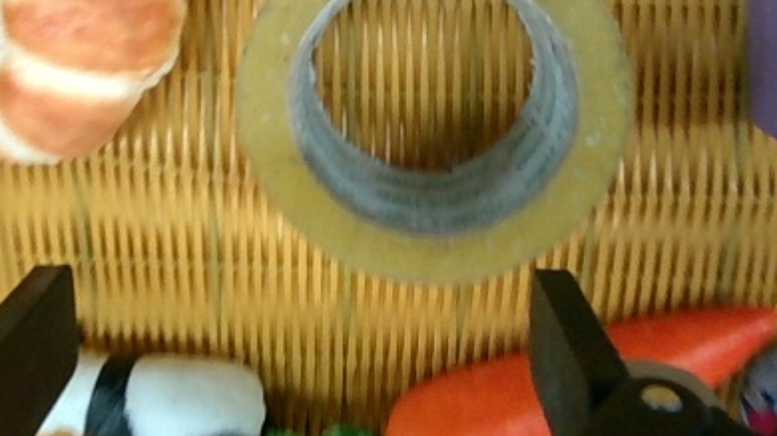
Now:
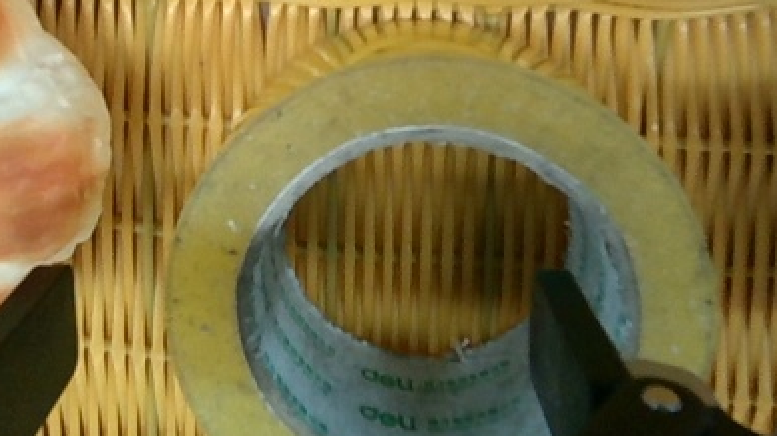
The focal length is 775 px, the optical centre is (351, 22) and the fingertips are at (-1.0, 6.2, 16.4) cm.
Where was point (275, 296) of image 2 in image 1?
[311, 113]
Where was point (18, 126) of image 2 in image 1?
out of view
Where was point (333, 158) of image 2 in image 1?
out of view
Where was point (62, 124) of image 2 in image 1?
out of view
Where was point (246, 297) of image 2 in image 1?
[294, 92]
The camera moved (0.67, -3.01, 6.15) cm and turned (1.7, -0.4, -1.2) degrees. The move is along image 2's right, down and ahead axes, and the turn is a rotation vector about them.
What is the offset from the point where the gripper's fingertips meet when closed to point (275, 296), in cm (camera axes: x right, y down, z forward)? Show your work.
Match in image 1: (311, 113)
Lens distortion: small
With the camera's turn undone = (311, 113) rotated by (-1.7, 0.4, 1.2) degrees = (314, 136)
Shift in y = 136 − 296 = -160 px
Pixels from centre = 136 − 22 = 114 px
Depth = (focal length × move down − pixels from centre × move ahead) ÷ shift = (775 × (-3.01) − 114 × 6.15) ÷ (-160) = (-2332.75 − 701.1) ÷ (-160) = -3033.85 ÷ (-160) = 19.0 cm
Right of the camera = (x − centre x) × depth ÷ focal length = (275 − 351) × 19.0 ÷ 775 = -1.9 cm
Down from the camera = (y − centre y) × depth ÷ focal length = (296 − 22) × 19.0 ÷ 775 = 6.7 cm
From the fingertips = (right, down, depth) − fingertips = (-1.9, 6.7, 19.0) − (-1.0, 6.2, 16.4) = (-0.9, 0.5, 2.6) cm
Would closing now pinch that exact spot? no
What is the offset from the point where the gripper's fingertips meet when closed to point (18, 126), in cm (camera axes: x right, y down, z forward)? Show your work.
Match in image 1: out of view, so can't triangulate
Estimated depth ≈ 16.1 cm
Right of the camera = (x − centre x) × depth ÷ focal length = (18 − 351) × 16.1 ÷ 775 = -6.9 cm
Down from the camera = (y − centre y) × depth ÷ focal length = (126 − 22) × 16.1 ÷ 775 = 2.2 cm
From the fingertips = (right, down, depth) − fingertips = (-6.9, 2.2, 16.1) − (-1.0, 6.2, 16.4) = (-5.9, -4.0, -0.3) cm
Would closing now pinch that exact spot? no
